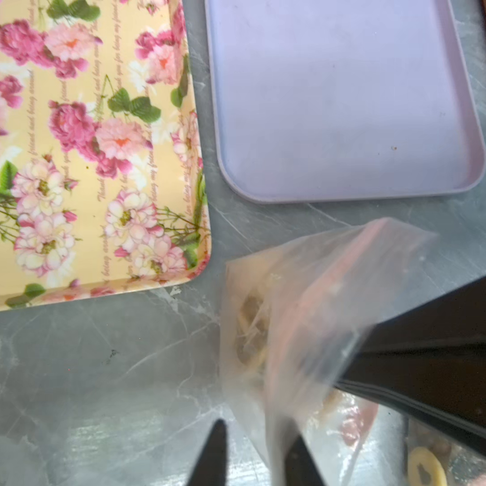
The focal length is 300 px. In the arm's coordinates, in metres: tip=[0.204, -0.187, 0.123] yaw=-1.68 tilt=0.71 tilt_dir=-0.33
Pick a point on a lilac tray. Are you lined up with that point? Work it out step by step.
Lilac tray: at (347, 116)
Where the gripper would land if lowered vertically: (224, 383)
Gap right in the picture: about 0.095 m
Gap up in the picture: about 0.194 m
Picture right, in the arm's axes = (cos(yaw), sin(yaw)) = (cos(-1.68), sin(-1.68)) = (-0.109, -0.994)
Picture up, in the arm's axes = (-sin(yaw), cos(yaw)) = (0.994, -0.109)
Move = gap right * picture right + gap up * picture up = 0.095 * (-0.109, -0.994) + 0.194 * (0.994, -0.109) = (0.182, -0.116) m
New position = tip + move = (0.204, -0.187) + (0.182, -0.116) = (0.386, -0.303) m
Length of the move = sqrt(0.182^2 + (-0.116)^2) = 0.216 m
Lined up (within 0.02 m)? 0.216 >= 0.02, so no
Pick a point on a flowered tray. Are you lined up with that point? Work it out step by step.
Flowered tray: at (20, 184)
Where the gripper would land if lowered vertically: (224, 383)
Gap right in the picture: about -0.137 m
Gap up in the picture: about 0.120 m
Picture right, in the arm's axes = (cos(yaw), sin(yaw)) = (cos(-1.68), sin(-1.68)) = (-0.109, -0.994)
Picture up, in the arm's axes = (-sin(yaw), cos(yaw)) = (0.994, -0.109)
Move = gap right * picture right + gap up * picture up = -0.137 * (-0.109, -0.994) + 0.120 * (0.994, -0.109) = (0.134, 0.123) m
New position = tip + move = (0.204, -0.187) + (0.134, 0.123) = (0.338, -0.064) m
Length of the move = sqrt(0.134^2 + 0.123^2) = 0.182 m
Lined up (within 0.02 m)? 0.182 >= 0.02, so no
